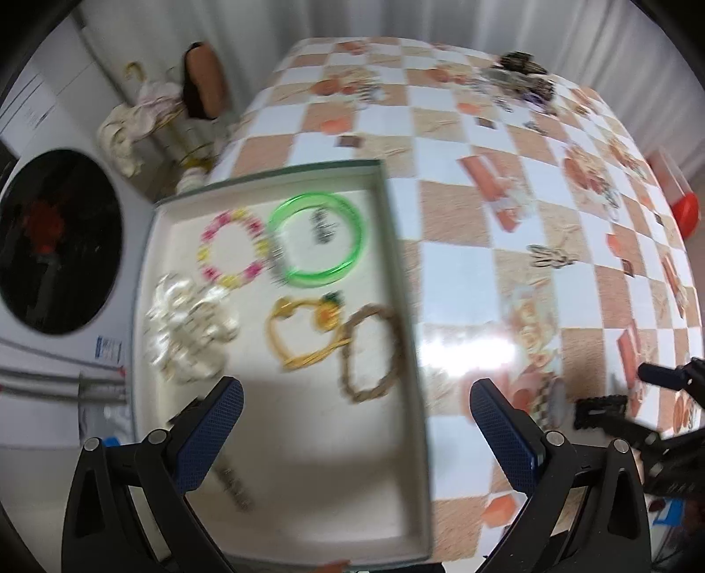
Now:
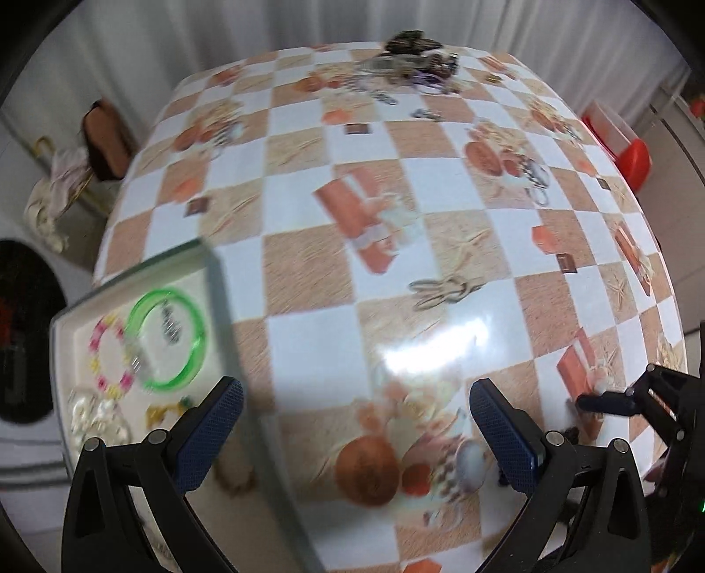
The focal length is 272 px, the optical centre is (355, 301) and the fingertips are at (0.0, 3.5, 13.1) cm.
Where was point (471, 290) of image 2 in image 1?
[568, 263]
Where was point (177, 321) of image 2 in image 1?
[331, 225]
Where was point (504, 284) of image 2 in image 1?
[587, 267]
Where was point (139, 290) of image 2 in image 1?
[286, 192]
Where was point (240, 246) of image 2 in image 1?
[397, 181]
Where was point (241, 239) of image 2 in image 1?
[397, 176]
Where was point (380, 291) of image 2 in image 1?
[508, 245]
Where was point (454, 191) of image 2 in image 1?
[556, 190]
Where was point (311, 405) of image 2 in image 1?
[453, 319]
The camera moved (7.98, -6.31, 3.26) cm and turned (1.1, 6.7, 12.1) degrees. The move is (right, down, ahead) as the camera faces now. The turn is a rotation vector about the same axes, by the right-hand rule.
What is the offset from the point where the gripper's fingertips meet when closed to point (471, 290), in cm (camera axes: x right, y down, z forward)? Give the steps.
Same point in image 1: (568, 263)
Lens distortion: too large to triangulate
Estimated depth ≈ 19.0 cm
Right of the camera ≈ 8.7 cm
Down from the camera ≈ -0.8 cm
Offset = (right, down, depth) − fingertips = (8.7, -0.8, 19.0) − (0.0, 3.5, 13.1) = (8.7, -4.3, 5.9) cm
Between the fingers? no
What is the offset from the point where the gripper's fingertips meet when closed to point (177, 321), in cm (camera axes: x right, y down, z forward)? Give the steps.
Same point in image 1: (331, 225)
Lens distortion: too large to triangulate
Estimated depth ≈ 17.5 cm
Right of the camera ≈ -13.6 cm
Down from the camera ≈ 1.5 cm
Offset = (right, down, depth) − fingertips = (-13.6, 1.5, 17.5) − (0.0, 3.5, 13.1) = (-13.6, -2.0, 4.4) cm
Between the fingers? no
